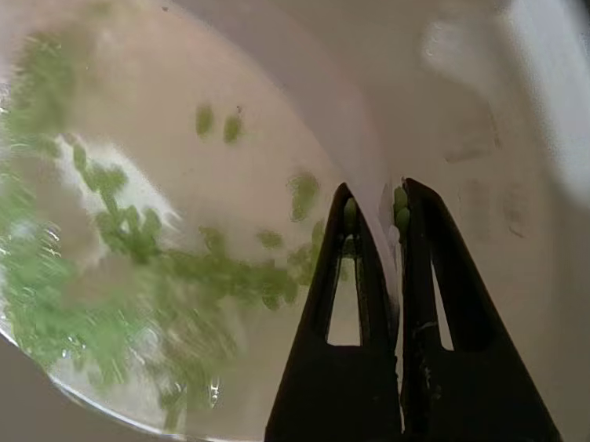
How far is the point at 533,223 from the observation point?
261 millimetres

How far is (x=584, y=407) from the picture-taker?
0.26 meters

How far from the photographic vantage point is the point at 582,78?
9.81 inches

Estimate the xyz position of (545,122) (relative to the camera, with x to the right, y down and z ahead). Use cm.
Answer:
(13.1, -5.2, 25.3)

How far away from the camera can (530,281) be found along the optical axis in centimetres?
26.4

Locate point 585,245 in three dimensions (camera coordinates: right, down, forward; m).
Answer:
(0.155, 0.013, 0.256)

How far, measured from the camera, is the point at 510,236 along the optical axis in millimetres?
263

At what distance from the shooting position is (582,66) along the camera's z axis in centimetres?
24.8

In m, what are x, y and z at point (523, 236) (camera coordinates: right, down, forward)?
(0.123, 0.008, 0.262)

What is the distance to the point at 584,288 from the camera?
25.8 centimetres

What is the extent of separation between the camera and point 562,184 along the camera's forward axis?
0.840 feet

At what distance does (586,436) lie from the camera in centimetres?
26.2
